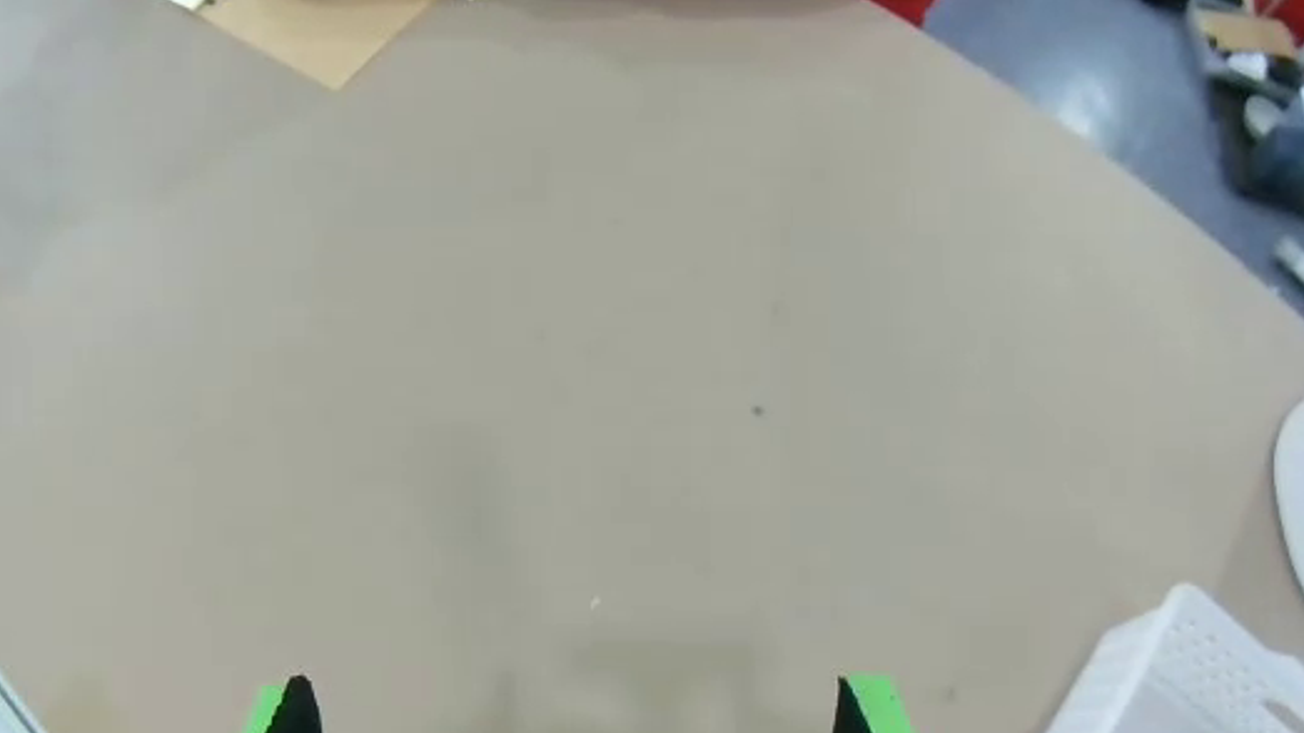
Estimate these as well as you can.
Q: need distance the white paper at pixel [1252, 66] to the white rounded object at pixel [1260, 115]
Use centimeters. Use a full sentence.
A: The direct distance between the white paper at pixel [1252, 66] and the white rounded object at pixel [1260, 115] works out to 12.2 cm.
